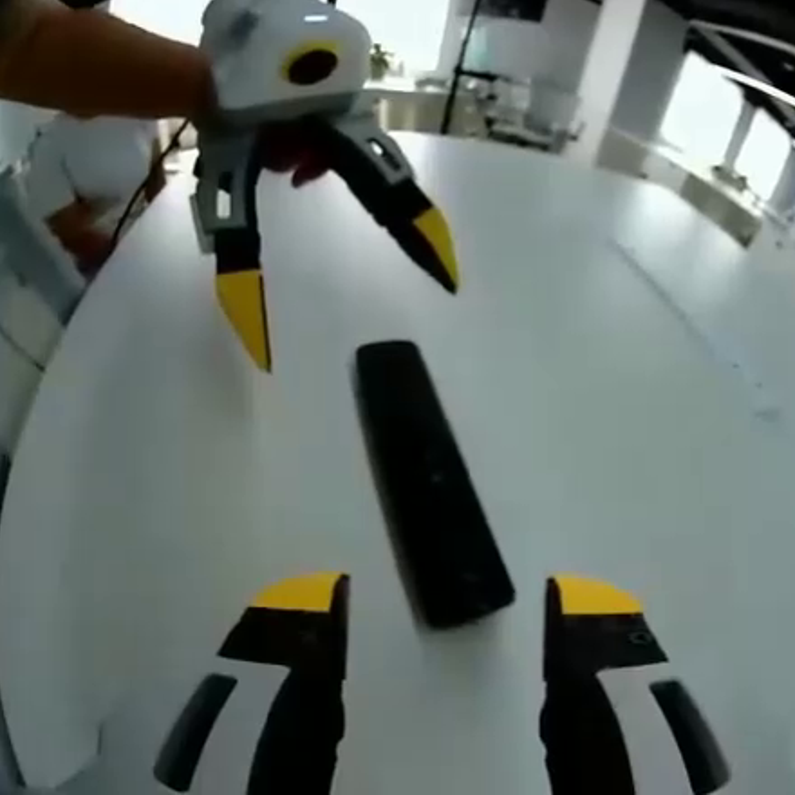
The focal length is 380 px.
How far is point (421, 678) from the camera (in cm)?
11.9
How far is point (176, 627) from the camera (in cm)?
10.8
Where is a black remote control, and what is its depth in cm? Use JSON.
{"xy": [443, 537], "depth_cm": 15.0}
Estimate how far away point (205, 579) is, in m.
0.125
